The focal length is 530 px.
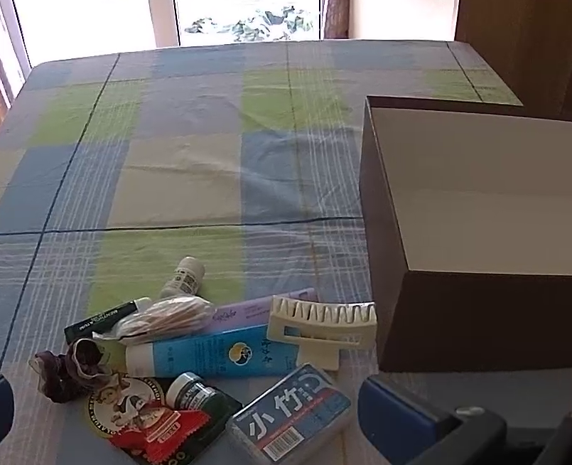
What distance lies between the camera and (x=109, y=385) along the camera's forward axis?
1.334 ft

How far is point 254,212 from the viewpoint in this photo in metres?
0.57

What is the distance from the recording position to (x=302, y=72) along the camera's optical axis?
0.82m

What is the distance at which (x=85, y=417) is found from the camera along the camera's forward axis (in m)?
0.39

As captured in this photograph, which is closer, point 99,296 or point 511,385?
point 511,385

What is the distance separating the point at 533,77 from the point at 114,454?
1033 millimetres

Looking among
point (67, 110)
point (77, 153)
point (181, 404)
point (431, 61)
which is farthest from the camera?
point (431, 61)

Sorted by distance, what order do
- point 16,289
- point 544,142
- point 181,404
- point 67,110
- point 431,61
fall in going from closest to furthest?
point 181,404 → point 16,289 → point 544,142 → point 67,110 → point 431,61

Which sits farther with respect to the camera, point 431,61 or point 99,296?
point 431,61

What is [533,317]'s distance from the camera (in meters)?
0.37

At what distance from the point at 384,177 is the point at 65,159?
430 mm

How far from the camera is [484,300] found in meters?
0.35

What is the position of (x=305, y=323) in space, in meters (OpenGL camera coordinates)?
(0.017, -0.071, -0.416)

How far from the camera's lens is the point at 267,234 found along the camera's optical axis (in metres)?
0.55

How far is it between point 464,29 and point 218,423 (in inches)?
33.19

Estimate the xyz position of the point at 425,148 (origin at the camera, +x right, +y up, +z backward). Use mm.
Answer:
(154, 91, -560)

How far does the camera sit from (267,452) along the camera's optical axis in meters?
0.34

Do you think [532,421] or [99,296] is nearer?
[532,421]

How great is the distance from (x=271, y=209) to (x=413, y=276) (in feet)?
0.86

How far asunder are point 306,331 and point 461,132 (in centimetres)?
28.6

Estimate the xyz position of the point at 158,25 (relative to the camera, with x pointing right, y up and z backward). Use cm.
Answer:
(-45.8, 78.8, -185.7)

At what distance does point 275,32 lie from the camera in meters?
2.59

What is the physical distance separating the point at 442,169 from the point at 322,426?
331 mm
